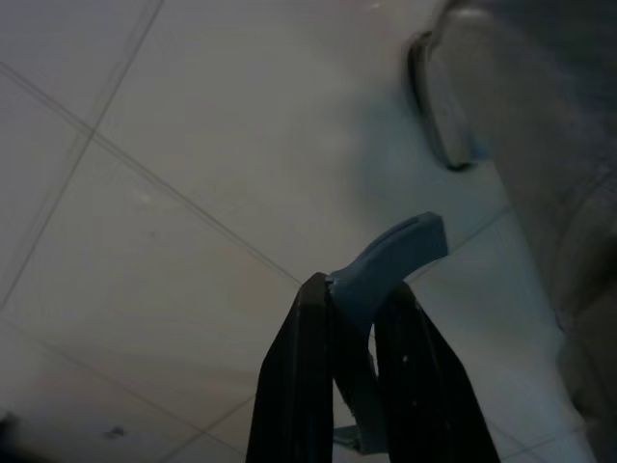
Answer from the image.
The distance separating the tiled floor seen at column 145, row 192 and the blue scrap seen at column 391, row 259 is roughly 62 cm.
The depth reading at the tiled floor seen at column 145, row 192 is 64 cm.
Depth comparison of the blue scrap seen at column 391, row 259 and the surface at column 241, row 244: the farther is the surface at column 241, row 244.
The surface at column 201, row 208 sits 65 cm from the camera.
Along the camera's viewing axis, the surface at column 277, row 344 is 8 cm out.
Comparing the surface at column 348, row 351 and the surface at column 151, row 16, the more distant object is the surface at column 151, row 16.
